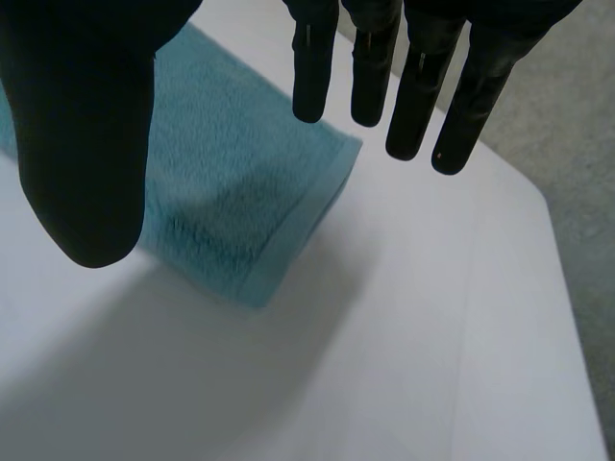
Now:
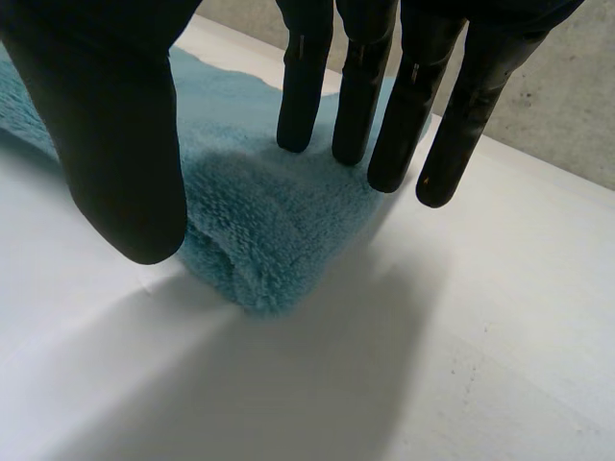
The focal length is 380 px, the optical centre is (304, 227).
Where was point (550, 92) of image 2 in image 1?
out of view
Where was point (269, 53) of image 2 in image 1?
out of view
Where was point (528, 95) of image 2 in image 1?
out of view
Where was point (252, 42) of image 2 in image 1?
out of view
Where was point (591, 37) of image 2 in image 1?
out of view
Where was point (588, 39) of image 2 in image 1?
out of view
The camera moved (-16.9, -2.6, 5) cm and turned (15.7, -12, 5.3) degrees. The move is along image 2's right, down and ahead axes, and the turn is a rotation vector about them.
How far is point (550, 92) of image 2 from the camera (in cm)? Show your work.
In image 1: out of view, so can't triangulate
Estimated depth ≈ 55.4 cm
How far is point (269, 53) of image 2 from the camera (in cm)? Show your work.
In image 1: out of view, so can't triangulate
Estimated depth ≈ 70.3 cm
